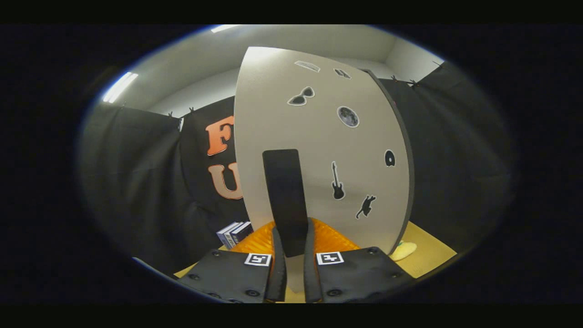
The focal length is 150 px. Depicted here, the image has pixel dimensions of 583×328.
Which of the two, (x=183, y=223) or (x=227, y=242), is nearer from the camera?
(x=227, y=242)

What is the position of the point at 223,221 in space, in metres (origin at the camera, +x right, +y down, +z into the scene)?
(-0.507, 0.423, 0.921)

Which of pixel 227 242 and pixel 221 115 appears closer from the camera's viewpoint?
pixel 227 242

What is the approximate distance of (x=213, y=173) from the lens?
930 mm

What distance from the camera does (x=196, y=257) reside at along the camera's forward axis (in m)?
0.775

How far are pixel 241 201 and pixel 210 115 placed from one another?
82.5 cm

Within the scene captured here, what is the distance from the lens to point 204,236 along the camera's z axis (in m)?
0.872

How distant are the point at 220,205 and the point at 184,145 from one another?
0.652 meters

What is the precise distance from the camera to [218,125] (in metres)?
0.970

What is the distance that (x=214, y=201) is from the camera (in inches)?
36.59

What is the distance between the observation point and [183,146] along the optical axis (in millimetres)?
964

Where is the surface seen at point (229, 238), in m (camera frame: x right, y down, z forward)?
(-0.264, 0.318, 0.504)

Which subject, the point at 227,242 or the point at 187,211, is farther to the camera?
the point at 187,211

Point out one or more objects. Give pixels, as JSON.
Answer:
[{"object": "upright cabinet door handle", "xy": [285, 196]}]

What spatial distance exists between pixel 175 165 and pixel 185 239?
0.669 metres

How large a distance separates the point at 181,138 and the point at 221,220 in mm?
847

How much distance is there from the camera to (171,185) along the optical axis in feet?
2.700

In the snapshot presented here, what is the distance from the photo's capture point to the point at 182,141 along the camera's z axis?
0.973 metres
